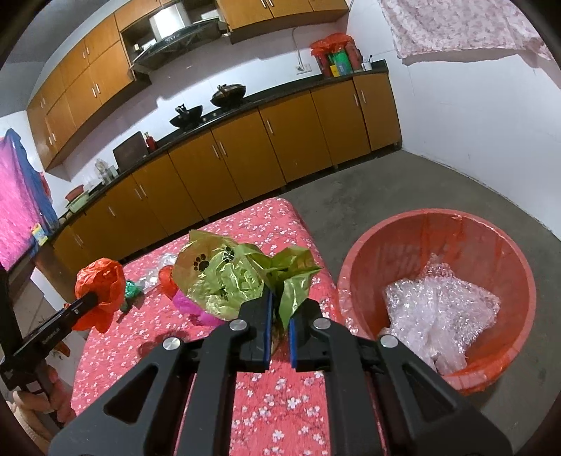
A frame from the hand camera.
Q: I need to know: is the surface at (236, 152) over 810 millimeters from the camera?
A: Yes
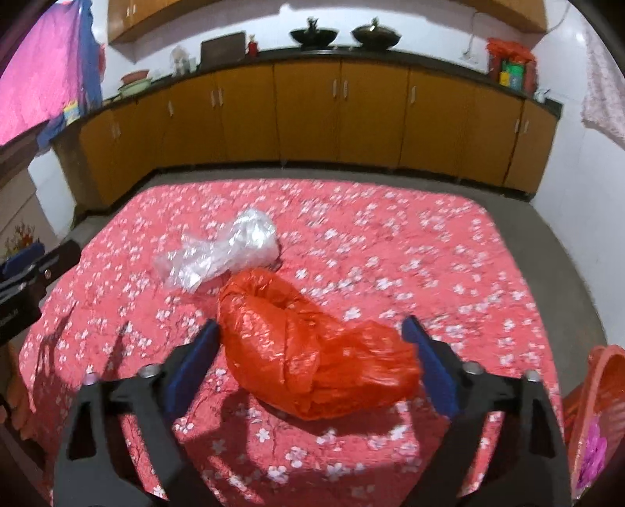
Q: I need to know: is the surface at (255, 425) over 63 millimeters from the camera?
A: Yes
